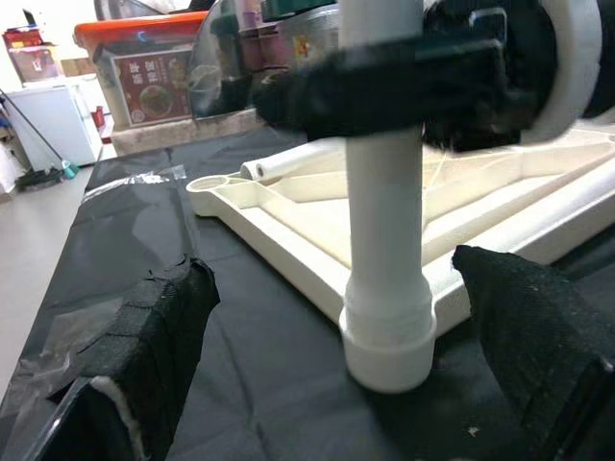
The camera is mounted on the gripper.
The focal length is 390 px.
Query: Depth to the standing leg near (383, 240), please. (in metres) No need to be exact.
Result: Roughly 0.16m.
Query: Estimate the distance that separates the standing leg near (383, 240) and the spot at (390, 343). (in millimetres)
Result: Roughly 55mm.
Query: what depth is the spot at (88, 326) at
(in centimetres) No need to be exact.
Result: Roughly 32cm.
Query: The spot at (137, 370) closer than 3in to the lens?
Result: Yes.
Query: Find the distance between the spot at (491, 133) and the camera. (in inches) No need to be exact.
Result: Roughly 6in.
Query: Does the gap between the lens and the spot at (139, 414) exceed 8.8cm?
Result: No.
